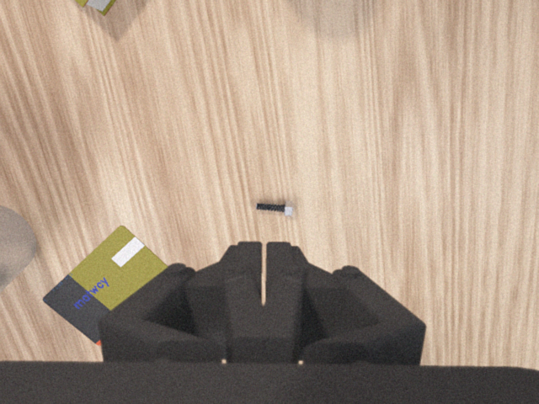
Centering the tool tip on the card calls for a sideways translation of 4 in left.
In the photo, the spot at pixel (429, 189) is found to the right of the gripper.
The lateral shift required before the jaws line up with the spot at pixel (130, 71) is 3 in left.
Looking down the gripper's axis, the fingertips are behind the spot at pixel (130, 71) by 5 in.
In gripper coordinates, the vertical delta from the gripper's pointing axis to the card is 3 in down.
